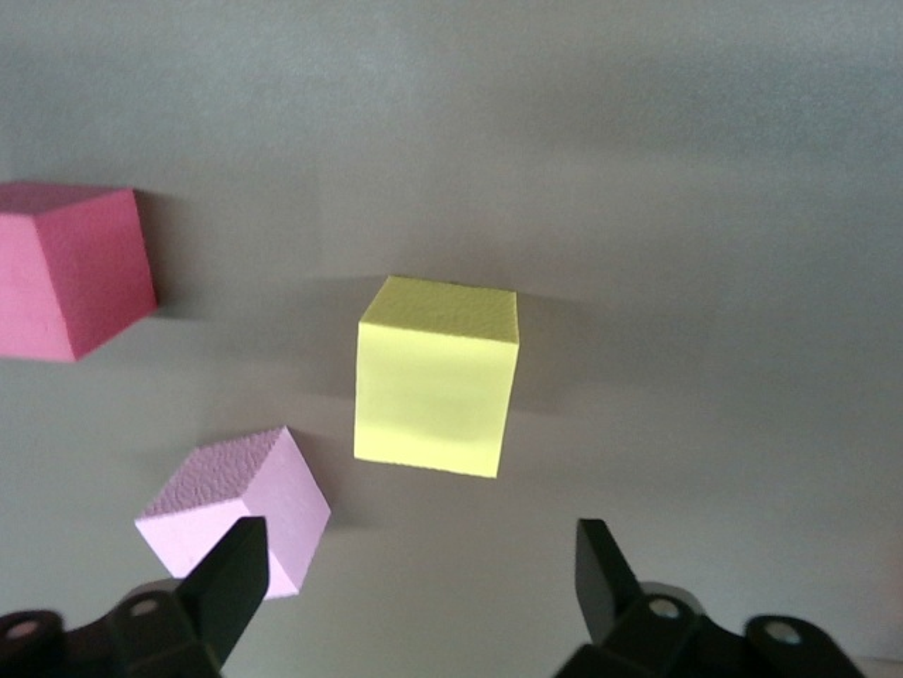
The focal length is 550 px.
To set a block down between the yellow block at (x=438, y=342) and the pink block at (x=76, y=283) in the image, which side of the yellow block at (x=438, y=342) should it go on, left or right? Left
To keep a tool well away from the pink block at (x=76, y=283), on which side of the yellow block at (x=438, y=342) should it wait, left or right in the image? Right
